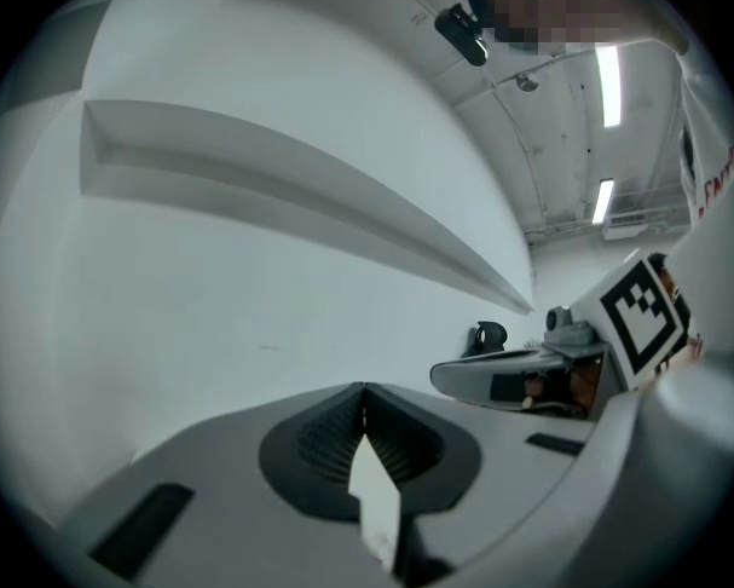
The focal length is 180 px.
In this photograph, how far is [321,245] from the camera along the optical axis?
0.478 meters

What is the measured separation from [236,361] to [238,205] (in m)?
0.355

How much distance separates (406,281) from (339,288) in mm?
287

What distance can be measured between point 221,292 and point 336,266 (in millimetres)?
291

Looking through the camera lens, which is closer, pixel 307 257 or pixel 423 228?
pixel 307 257

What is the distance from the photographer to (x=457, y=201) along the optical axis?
73.0 cm

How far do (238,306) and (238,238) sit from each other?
152 mm

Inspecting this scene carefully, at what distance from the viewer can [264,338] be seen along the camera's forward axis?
14.68 inches

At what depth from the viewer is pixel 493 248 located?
1.030 meters

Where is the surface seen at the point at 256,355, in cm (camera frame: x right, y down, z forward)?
(-24.4, 13.6, 35.9)

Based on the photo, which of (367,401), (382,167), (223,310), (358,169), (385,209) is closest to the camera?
(367,401)

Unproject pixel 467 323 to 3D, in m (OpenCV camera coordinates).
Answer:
(0.587, 0.174, 0.981)

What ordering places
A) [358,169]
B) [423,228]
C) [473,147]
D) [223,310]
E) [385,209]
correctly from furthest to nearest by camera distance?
[473,147]
[423,228]
[385,209]
[358,169]
[223,310]

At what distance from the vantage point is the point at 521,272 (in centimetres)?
183.3

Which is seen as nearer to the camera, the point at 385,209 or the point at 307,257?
the point at 307,257

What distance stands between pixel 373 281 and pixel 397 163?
374 millimetres

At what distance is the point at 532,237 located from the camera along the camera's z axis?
117.52 inches

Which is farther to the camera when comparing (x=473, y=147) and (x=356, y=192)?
(x=473, y=147)

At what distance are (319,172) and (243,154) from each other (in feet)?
0.621

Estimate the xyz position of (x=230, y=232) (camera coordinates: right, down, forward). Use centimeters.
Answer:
(-30.5, -13.7, 34.2)

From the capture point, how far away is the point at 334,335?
478mm

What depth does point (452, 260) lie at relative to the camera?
0.924 m

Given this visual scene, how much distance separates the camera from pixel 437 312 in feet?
2.573
